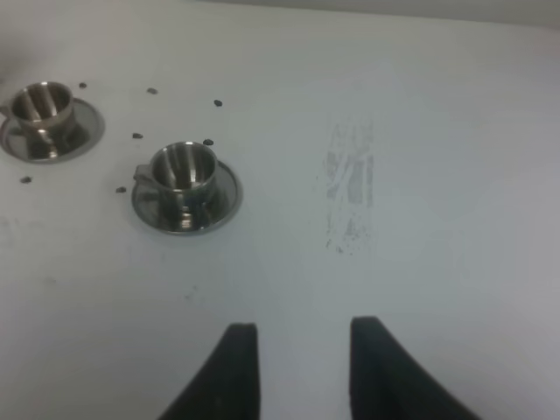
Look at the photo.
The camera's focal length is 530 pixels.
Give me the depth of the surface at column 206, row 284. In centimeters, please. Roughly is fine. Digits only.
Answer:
43
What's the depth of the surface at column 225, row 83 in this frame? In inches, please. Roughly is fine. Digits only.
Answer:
24
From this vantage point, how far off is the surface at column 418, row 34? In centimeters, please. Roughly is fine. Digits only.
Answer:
67
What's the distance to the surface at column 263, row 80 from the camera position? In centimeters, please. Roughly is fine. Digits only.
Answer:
60
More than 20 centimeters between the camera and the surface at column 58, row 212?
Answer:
Yes
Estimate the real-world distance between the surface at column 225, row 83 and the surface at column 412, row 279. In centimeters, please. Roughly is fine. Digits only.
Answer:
31
